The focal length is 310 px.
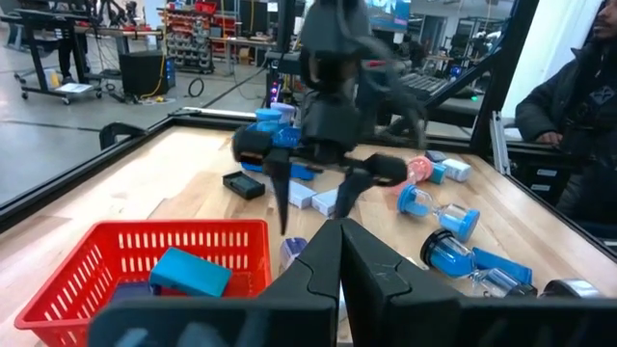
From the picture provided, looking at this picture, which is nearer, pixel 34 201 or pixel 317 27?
pixel 317 27

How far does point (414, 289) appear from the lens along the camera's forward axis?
0.197 ft

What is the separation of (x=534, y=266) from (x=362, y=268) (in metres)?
0.40

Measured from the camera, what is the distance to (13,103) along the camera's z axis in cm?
340.7

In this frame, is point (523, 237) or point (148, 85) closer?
point (523, 237)

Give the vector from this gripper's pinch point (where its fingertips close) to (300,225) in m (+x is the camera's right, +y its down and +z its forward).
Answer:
(-0.024, 0.044, 0.296)

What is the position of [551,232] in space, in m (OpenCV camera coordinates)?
(0.348, 0.082, 0.446)

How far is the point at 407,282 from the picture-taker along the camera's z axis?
0.06 meters

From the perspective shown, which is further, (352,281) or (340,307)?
(340,307)

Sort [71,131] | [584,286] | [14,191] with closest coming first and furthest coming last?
[584,286] < [14,191] < [71,131]

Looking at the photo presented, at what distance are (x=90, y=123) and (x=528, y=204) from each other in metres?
3.70

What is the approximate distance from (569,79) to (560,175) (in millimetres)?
247

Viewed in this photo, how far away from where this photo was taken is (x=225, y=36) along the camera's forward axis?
16.573ft

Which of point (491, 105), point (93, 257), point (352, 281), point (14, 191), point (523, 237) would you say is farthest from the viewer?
point (14, 191)

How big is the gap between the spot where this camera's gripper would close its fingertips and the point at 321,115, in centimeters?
20.8

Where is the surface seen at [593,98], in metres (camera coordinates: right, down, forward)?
(0.641, -0.176, 0.702)

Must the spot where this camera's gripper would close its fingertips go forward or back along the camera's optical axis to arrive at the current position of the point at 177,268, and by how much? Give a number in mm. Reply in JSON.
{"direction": "forward", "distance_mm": 162}

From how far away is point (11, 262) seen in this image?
0.981 feet

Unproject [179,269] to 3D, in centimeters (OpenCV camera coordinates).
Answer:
(-11.5, 8.1, 27.1)

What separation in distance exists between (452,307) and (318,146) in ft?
0.94

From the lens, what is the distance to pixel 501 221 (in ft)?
1.52

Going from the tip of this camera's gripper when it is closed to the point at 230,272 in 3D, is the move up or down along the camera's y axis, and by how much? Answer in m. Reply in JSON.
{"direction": "down", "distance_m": 0.071}

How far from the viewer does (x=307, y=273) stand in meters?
0.07

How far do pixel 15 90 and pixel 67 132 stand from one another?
1.84 m

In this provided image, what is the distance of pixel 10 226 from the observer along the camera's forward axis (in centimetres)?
34.3

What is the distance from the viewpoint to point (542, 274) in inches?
14.09

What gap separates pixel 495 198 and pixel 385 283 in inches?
22.04
